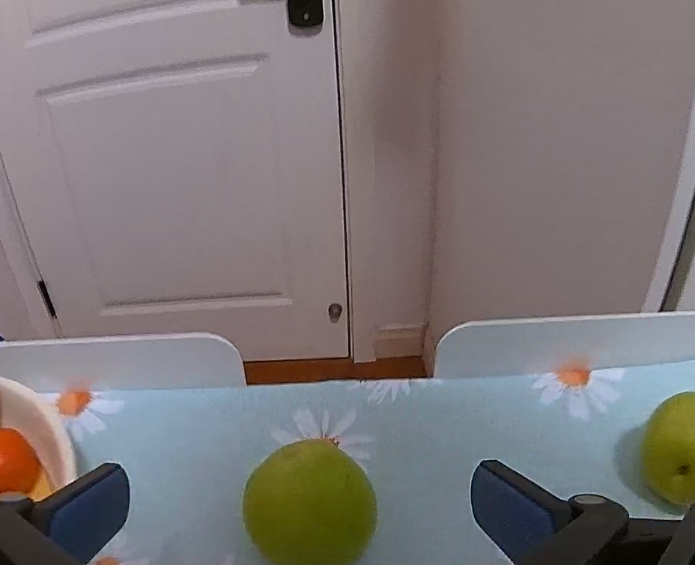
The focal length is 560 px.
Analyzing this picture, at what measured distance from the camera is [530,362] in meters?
0.299

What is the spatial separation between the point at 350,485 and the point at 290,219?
1040 millimetres

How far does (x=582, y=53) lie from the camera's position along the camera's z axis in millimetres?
440

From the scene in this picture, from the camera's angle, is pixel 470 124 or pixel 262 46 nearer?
pixel 470 124

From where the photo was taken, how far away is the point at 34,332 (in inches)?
51.11

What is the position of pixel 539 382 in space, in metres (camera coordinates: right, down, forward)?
(0.108, 0.054, 0.297)

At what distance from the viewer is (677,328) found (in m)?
0.293

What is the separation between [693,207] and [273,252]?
99.9 cm

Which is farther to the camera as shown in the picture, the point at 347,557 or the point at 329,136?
the point at 329,136

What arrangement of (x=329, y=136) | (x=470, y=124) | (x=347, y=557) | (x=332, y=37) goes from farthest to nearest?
1. (x=329, y=136)
2. (x=332, y=37)
3. (x=470, y=124)
4. (x=347, y=557)

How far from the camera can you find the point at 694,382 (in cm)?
28.9

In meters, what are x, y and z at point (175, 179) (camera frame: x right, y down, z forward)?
(-0.361, -0.224, 1.138)

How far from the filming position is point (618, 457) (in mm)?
252

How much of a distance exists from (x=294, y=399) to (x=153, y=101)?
3.077 feet

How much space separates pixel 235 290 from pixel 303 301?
165mm

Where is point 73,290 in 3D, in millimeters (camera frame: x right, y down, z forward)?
(-679, 8, 1272)

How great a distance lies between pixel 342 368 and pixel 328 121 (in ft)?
2.070

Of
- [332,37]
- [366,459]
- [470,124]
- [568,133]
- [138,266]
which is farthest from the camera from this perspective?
[138,266]

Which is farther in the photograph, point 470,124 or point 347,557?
point 470,124

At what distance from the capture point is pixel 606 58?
0.399 m

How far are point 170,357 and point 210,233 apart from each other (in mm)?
964

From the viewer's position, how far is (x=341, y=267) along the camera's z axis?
4.219 ft

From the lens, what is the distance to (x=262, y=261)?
126.6 centimetres
